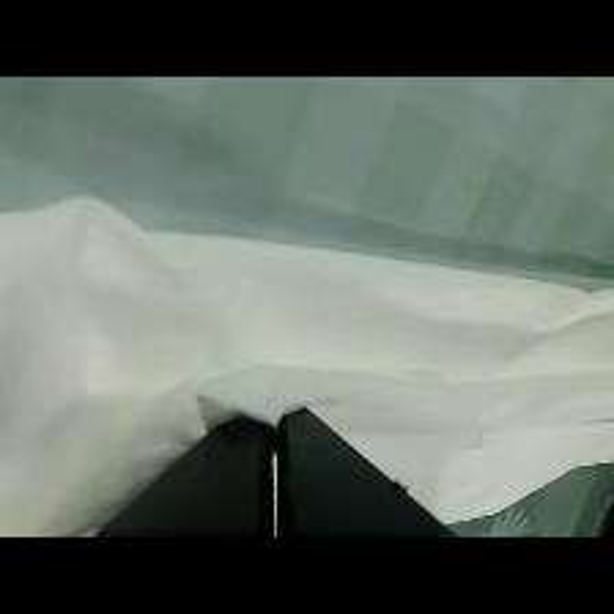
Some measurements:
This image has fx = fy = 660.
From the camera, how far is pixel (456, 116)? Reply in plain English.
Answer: I'd say 25.9 centimetres.
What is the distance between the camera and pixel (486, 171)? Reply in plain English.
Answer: It's 28.8 centimetres away.
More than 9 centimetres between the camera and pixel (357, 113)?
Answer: Yes
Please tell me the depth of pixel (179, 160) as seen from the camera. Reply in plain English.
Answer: It's roughly 19.0 centimetres from the lens.
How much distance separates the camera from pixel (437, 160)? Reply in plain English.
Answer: Approximately 26.4 centimetres.
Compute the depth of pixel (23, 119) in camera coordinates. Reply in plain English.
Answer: Around 15.8 centimetres.
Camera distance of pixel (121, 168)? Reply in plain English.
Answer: 18.0 centimetres, roughly.
